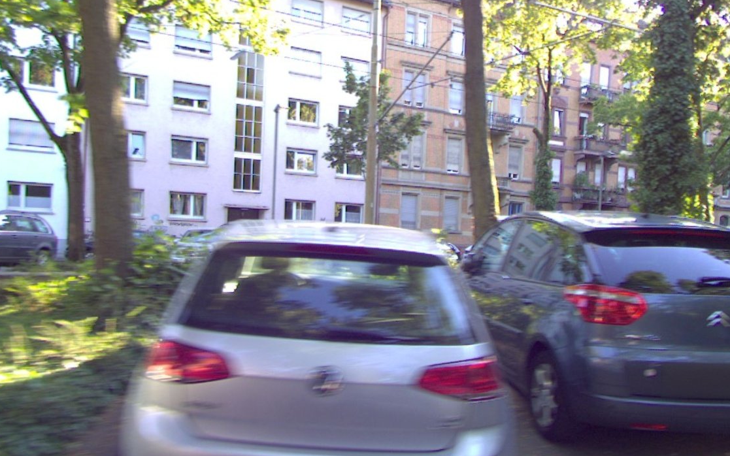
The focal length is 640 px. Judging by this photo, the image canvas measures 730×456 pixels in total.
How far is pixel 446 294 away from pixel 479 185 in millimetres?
7564

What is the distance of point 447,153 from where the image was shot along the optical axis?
4232 cm

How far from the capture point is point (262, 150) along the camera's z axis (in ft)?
116

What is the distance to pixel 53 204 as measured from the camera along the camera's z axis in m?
29.7

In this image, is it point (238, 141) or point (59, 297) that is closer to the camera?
point (59, 297)

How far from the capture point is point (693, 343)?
4.29 m

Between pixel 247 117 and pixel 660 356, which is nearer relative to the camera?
pixel 660 356

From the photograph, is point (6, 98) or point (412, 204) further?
point (412, 204)

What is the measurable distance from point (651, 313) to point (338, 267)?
8.06ft

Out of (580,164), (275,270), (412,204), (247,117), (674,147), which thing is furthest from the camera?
(580,164)

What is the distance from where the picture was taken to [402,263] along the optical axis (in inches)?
110

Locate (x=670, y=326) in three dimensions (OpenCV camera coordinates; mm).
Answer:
(1969, 617, 4255)

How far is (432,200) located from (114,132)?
34.9 m

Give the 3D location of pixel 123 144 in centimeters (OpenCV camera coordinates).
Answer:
(-276, -92, 722)

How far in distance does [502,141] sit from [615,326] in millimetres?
41328

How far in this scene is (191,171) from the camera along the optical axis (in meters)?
33.2

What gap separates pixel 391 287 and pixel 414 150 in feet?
126

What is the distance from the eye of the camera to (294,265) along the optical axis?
278cm

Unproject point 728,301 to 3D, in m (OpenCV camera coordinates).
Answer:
(2.39, 0.47, 4.37)

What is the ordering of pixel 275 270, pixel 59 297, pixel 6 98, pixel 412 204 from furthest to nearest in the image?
pixel 412 204
pixel 6 98
pixel 59 297
pixel 275 270

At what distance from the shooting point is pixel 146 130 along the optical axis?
31906 mm

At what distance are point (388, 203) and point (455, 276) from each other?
36766 millimetres

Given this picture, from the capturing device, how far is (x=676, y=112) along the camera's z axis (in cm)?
1256
